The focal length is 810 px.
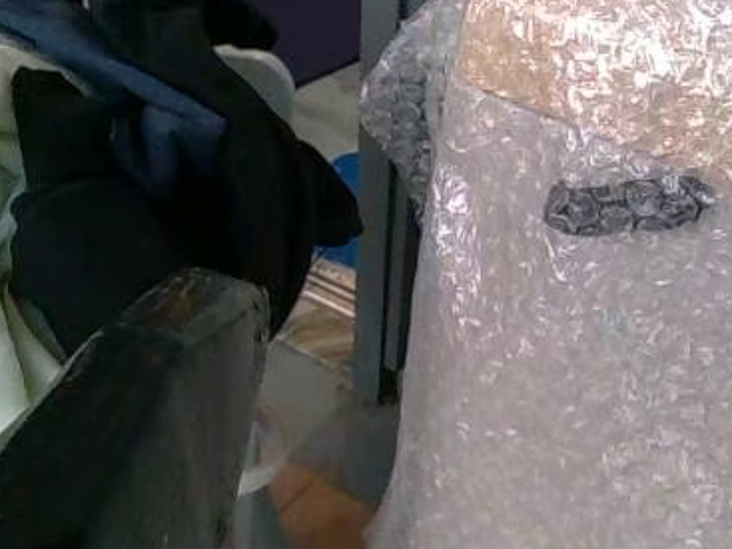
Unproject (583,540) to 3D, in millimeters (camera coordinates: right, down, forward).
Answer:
(83, 101, 301)

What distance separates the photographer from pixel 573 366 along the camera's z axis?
27.5cm

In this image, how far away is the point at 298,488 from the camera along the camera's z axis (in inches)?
39.73

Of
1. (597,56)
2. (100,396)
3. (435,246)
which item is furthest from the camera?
(435,246)

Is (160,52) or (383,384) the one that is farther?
(383,384)

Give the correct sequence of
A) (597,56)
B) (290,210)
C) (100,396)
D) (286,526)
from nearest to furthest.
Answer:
1. (100,396)
2. (597,56)
3. (290,210)
4. (286,526)

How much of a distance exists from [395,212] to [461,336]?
672 mm

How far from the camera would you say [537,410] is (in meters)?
0.292

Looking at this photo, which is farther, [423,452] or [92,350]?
[423,452]

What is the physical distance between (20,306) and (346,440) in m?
0.771

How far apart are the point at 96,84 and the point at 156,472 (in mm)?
340

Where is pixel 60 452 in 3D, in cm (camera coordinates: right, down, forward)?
(-2.3, 1.4, 6.7)

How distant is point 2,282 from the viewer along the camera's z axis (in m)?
0.327

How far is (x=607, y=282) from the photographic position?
10.05 inches

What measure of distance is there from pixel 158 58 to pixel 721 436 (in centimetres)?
29.5

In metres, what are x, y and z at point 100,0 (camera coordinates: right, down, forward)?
(-0.131, -0.137, 0.421)

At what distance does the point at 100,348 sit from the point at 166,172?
0.290m

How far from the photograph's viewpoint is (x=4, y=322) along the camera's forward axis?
1.036 ft

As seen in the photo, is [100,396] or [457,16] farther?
[457,16]

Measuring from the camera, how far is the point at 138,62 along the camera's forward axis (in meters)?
0.387

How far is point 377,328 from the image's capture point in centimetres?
106.6

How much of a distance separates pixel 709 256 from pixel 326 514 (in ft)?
2.691

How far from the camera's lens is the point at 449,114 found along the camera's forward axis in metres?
0.276
